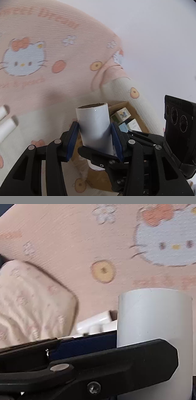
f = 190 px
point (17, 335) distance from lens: 20.1 inches
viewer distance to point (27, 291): 22.1 inches
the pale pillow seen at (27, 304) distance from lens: 21.7 inches
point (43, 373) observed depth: 2.0 inches
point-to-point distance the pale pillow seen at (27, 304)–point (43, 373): 21.2 inches
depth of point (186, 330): 3.3 inches
